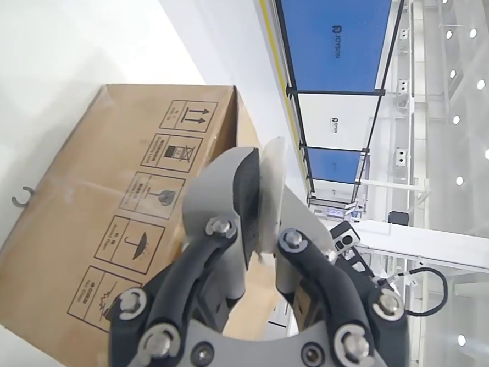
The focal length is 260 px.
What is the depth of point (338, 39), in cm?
247.1
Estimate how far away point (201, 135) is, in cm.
21.6
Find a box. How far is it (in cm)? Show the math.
Pixel: (99, 226)
Opposite edges: (36, 346), (197, 85)
Size in the image = sqrt((197 - 36)^2 + (346 - 85)^2) = 307 px
Real size ≈ 23.2 cm
Distance from the camera = focal length * real size / size in the image = 260 * 23.2 / 307 = 19.6 cm
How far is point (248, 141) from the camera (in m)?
0.267
